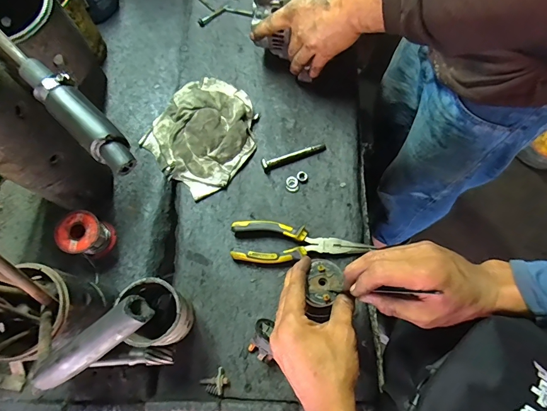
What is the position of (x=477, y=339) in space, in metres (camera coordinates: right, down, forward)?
(0.185, 0.121, 0.325)

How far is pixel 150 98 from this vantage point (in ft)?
1.87

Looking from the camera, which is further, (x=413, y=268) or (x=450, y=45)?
(x=450, y=45)

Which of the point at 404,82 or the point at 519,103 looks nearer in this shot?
the point at 519,103

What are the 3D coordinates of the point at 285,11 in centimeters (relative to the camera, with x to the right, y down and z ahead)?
(1.6, -25.6, 47.4)

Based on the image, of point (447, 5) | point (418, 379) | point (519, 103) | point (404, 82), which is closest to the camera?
point (447, 5)

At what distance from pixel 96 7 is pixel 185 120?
256 mm

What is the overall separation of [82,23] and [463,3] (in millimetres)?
504

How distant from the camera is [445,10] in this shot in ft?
1.17

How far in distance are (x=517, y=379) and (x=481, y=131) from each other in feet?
1.44

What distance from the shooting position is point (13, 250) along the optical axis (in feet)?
1.61

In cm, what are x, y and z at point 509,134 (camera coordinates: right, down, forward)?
(38.5, -11.6, 58.5)

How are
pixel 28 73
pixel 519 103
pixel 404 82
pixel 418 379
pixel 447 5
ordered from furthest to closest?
1. pixel 404 82
2. pixel 519 103
3. pixel 418 379
4. pixel 447 5
5. pixel 28 73

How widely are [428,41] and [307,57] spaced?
0.543ft

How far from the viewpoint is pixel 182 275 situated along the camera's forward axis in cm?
49.8

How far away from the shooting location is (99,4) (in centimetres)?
59.1

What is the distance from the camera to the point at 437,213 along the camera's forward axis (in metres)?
0.94

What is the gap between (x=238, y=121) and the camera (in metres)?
0.54

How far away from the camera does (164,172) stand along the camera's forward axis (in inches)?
20.90

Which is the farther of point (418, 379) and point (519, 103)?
point (519, 103)

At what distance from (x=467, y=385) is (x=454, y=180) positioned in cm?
51.9

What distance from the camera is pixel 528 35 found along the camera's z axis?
33.8 centimetres

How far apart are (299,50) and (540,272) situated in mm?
390
